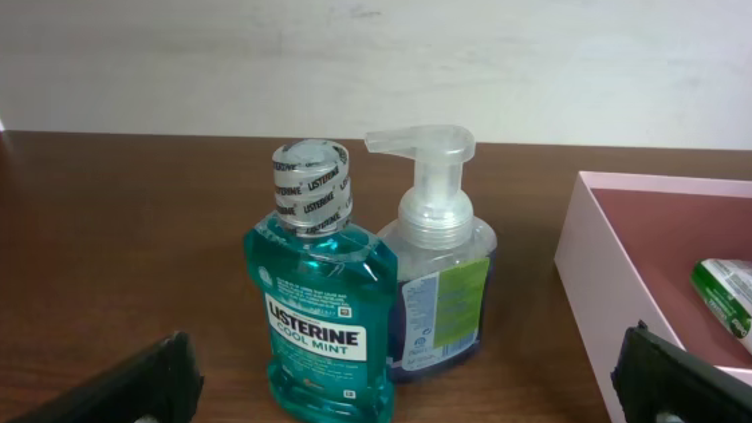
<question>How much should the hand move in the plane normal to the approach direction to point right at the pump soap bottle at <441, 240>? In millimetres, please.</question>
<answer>17 mm to the right, 48 mm down.</answer>
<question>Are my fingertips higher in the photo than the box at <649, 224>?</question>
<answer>No.</answer>
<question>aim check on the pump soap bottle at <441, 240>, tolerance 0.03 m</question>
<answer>No.</answer>
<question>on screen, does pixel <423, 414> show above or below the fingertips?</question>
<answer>Below.</answer>
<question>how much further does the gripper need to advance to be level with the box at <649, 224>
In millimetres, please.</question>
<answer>About 251 mm.</answer>
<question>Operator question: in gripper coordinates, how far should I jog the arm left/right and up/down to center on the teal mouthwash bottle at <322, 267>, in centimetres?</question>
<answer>3.7 cm to the left, 3.5 cm down.</answer>
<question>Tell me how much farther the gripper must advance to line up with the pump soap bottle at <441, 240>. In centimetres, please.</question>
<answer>About 12.7 cm.</answer>
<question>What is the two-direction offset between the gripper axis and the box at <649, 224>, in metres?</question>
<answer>0.202 m to the right, 0.108 m down.</answer>
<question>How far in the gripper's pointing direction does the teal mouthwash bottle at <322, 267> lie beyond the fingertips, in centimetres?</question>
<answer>About 8.4 cm.</answer>
